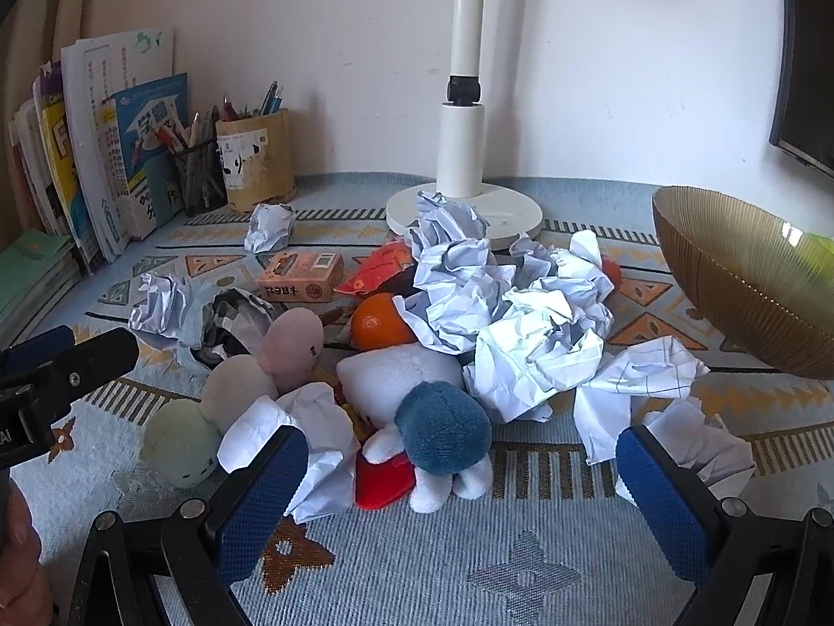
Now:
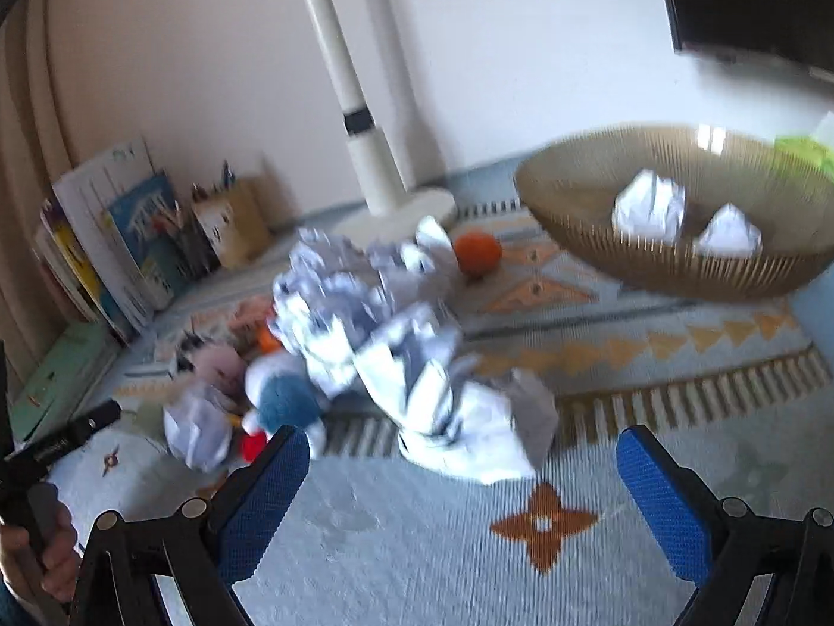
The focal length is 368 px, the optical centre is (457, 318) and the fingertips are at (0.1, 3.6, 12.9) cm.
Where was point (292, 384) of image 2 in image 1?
[464, 402]
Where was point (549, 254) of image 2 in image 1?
[653, 294]
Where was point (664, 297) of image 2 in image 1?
[753, 358]
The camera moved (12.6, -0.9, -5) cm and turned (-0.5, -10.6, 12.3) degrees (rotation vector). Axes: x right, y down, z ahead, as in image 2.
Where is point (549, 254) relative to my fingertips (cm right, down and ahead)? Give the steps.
In image 1: (653, 294)
Lens distortion: too large to triangulate
Depth by eye ≈ 29.2 cm
Right of the camera ≈ 7.5 cm
Down from the camera ≈ -5.3 cm
From the fingertips = (right, down, depth) - fingertips = (7.5, -5.3, 29.2) - (0.1, 3.6, 12.9) = (7.4, -8.9, 16.3) cm
Between the fingers? no
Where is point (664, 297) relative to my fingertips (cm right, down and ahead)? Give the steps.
In image 1: (753, 358)
Lens distortion: too large to triangulate
Depth by eye ≈ 22.0 cm
Right of the camera ≈ 14.0 cm
Down from the camera ≈ -1.4 cm
From the fingertips = (right, down, depth) - fingertips = (14.0, -1.4, 22.0) - (0.1, 3.6, 12.9) = (13.9, -5.0, 9.1) cm
Between the fingers? no
